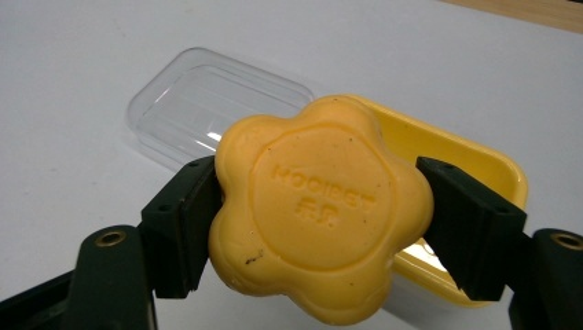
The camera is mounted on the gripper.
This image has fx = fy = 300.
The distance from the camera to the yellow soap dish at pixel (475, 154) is 17.9 cm.
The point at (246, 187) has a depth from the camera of 7.3 cm.
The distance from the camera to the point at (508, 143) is 22.1 cm.
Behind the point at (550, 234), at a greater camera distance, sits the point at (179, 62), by 21.0 cm.
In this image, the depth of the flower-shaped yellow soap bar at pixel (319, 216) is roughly 7.1 cm.
